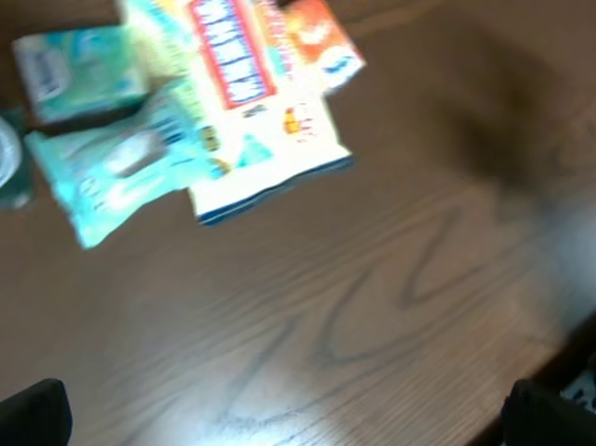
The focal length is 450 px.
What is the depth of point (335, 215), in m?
0.391
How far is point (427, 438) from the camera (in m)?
0.408
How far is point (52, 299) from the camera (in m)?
0.315
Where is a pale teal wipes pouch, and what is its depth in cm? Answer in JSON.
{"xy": [116, 165], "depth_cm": 30.2}
